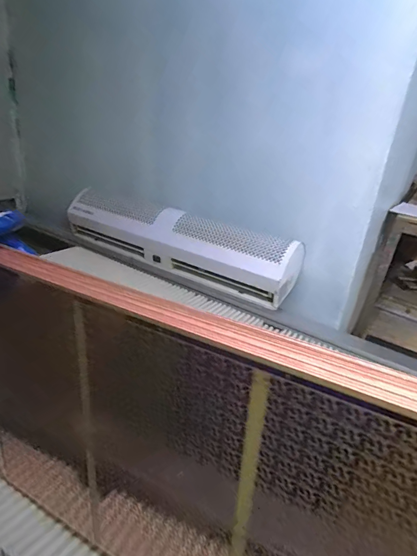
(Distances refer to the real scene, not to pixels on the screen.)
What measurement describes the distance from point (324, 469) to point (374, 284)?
1.341m

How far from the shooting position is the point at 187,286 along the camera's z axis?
3.918 feet

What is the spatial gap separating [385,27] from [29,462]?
1.225 metres

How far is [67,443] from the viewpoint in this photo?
0.712 metres

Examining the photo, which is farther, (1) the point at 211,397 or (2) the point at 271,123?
(2) the point at 271,123

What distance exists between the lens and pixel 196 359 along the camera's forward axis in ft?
0.852

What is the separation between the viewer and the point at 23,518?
1.540ft

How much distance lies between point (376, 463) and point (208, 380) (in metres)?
0.117

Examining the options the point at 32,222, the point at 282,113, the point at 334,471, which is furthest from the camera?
the point at 32,222

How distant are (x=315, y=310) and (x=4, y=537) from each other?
0.972 m

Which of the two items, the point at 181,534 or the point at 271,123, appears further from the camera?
the point at 271,123

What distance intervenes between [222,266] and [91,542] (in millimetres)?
763

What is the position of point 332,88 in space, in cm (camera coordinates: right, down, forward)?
(35.5, -54.3, 102.7)

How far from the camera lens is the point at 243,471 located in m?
0.272

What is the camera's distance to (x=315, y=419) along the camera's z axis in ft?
0.743

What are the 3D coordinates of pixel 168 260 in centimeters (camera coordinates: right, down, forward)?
(-13.7, -5.8, 122.5)

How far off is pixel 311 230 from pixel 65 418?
35.38 inches

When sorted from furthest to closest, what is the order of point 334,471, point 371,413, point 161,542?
point 161,542 → point 334,471 → point 371,413

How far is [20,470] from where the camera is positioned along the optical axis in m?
0.526

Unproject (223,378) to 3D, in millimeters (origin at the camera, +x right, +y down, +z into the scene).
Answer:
(11, 71, 254)

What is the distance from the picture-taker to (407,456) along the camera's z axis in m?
0.204

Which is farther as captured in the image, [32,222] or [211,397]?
[32,222]

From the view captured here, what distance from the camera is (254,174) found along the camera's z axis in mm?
1308
